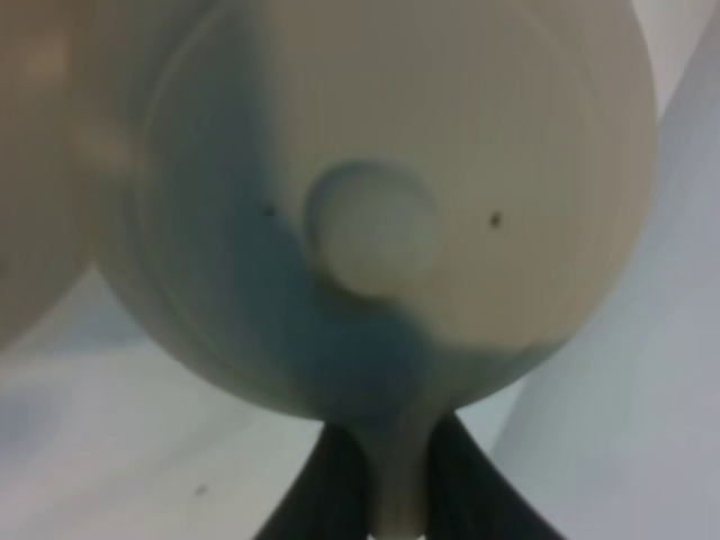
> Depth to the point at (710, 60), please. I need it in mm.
Approximately 393 mm
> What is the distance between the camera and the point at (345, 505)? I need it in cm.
Approximately 8.8 cm
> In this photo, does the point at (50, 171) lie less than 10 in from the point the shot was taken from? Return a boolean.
True
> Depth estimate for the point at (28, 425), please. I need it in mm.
Approximately 174 mm
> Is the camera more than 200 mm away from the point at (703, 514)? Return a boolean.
True
